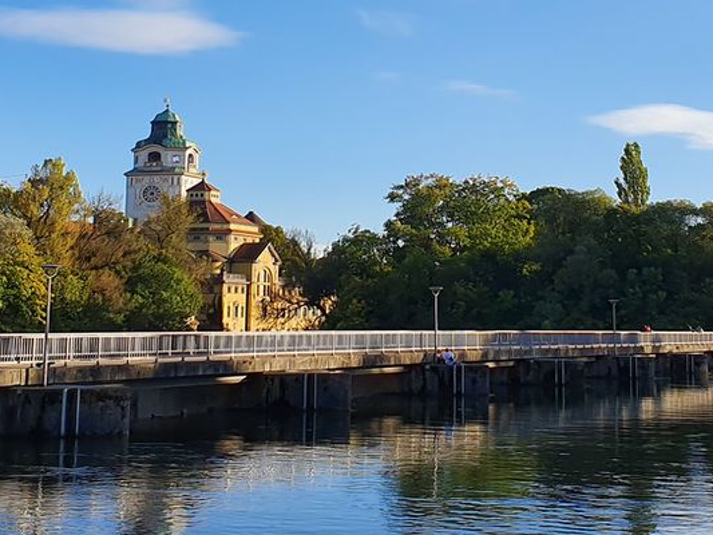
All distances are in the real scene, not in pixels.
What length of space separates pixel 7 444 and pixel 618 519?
17724 mm

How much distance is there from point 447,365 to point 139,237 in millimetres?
29962

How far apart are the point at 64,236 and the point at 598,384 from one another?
31.3 meters

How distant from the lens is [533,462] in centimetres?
3144

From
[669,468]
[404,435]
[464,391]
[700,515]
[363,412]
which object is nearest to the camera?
[700,515]

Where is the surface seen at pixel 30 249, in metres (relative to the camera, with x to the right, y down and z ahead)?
(-16.31, -0.90, 63.84)

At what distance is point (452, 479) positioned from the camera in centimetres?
2823

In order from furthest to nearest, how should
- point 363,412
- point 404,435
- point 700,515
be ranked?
point 363,412 > point 404,435 > point 700,515

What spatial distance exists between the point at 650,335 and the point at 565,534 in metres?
56.2

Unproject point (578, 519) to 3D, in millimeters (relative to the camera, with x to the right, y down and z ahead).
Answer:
(3920, 4449, 22261)

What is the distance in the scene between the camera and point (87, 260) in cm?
7502

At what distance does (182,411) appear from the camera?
149 ft

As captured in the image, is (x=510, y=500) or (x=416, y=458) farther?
(x=416, y=458)

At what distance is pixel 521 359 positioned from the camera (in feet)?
202

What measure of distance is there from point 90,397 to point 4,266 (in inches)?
1113

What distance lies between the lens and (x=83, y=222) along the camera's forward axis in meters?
75.3

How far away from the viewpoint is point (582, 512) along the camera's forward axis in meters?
23.0

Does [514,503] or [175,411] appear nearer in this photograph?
[514,503]

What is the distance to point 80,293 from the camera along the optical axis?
6761 cm

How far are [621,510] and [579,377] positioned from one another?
170 feet

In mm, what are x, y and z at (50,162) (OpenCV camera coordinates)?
(-17945, -6157, 74826)

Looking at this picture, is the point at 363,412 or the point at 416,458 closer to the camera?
the point at 416,458

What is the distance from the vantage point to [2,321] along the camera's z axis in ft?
203
